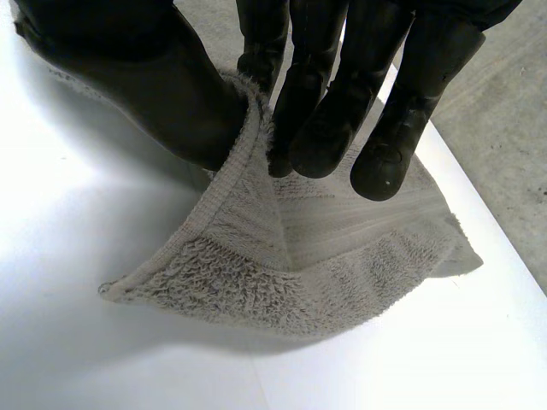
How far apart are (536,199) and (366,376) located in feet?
1.581

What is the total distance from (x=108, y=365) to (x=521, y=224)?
61.0cm

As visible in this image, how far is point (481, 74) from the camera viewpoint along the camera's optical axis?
0.560 metres

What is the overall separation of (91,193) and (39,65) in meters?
0.080

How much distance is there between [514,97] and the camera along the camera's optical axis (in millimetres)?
529

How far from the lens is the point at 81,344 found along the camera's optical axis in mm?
127

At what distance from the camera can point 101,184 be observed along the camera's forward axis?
0.532 feet

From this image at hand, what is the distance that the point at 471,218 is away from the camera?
48.3cm

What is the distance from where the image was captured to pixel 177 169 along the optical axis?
19.0cm

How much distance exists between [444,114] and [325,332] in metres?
0.557

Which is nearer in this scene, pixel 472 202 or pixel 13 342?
pixel 13 342

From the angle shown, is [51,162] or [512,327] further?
[512,327]

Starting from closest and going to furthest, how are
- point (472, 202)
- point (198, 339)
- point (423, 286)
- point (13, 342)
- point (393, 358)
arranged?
point (13, 342) < point (198, 339) < point (393, 358) < point (423, 286) < point (472, 202)

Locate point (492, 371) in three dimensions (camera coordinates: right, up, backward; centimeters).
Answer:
(20.3, -15.4, -30.4)

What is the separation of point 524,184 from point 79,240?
0.614 metres

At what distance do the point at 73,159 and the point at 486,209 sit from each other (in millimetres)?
595

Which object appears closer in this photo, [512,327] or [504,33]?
[512,327]

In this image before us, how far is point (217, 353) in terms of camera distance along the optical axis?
0.155 meters

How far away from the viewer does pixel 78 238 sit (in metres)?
0.144

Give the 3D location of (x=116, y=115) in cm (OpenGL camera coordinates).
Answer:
(-8.7, 4.9, -18.9)

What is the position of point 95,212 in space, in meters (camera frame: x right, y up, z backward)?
(-0.080, -0.005, -0.154)

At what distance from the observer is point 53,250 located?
0.137 m

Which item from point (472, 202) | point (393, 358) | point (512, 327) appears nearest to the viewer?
point (393, 358)
